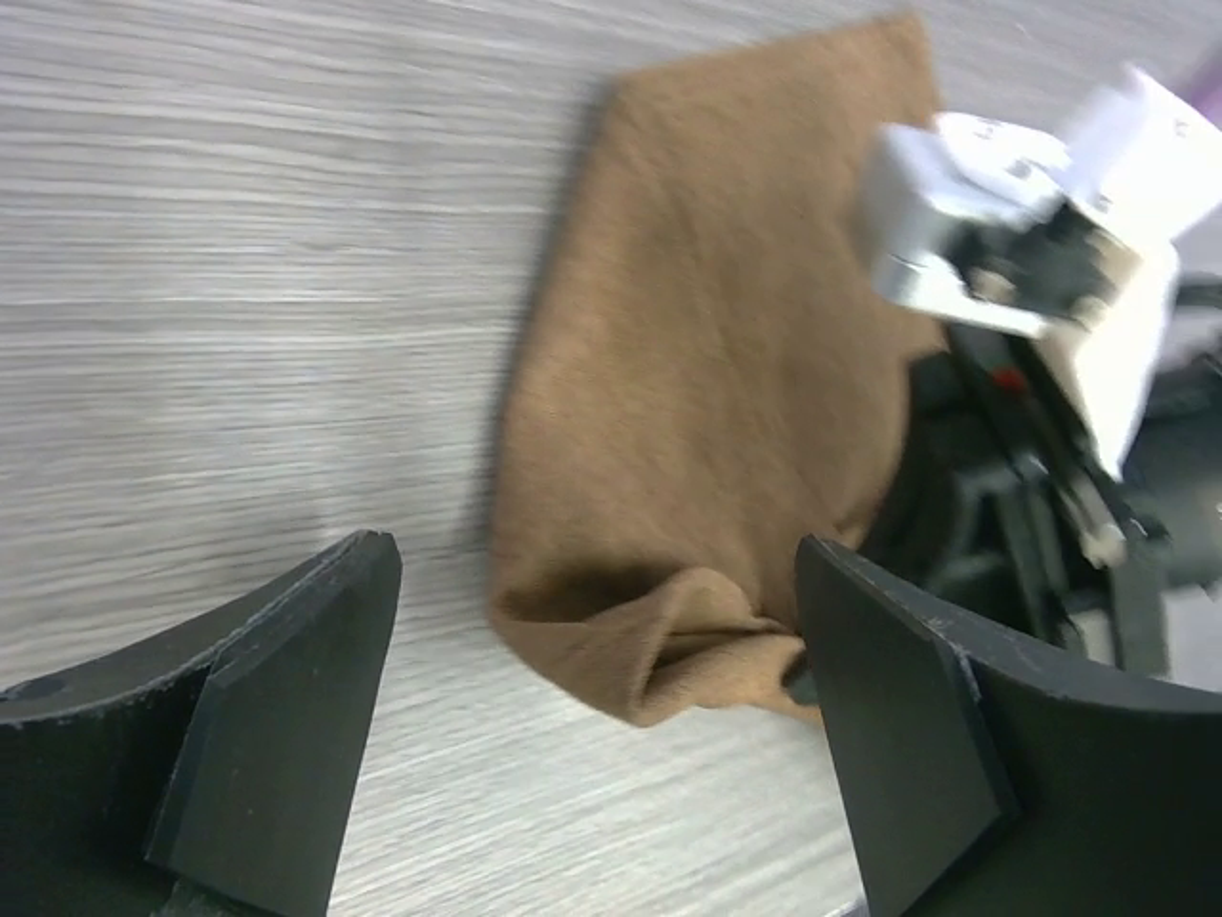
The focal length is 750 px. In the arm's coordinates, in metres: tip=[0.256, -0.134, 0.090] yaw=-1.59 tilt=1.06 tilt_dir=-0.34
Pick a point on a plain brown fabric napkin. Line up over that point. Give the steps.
Plain brown fabric napkin: pixel (707, 405)
Spot straight below the gripper: (466, 549)
Error right in the picture ~ 0.085 m
Error up in the picture ~ 0.049 m
Picture right, in the arm's axes = (cos(yaw), sin(yaw)) = (cos(-1.59), sin(-1.59)) = (-0.019, -1.000)
Picture up, in the arm's axes = (-sin(yaw), cos(yaw)) = (1.000, -0.019)
Move = error right * picture right + error up * picture up = 0.085 * (-0.019, -1.000) + 0.049 * (1.000, -0.019) = (0.047, -0.086) m
Target = tip + move = (0.256, -0.134) + (0.047, -0.086) = (0.303, -0.220) m
Length of the move = sqrt(0.047**2 + (-0.086)**2) = 0.098 m
Lined up already (within 0.02 m)? 0.098 >= 0.02, so no
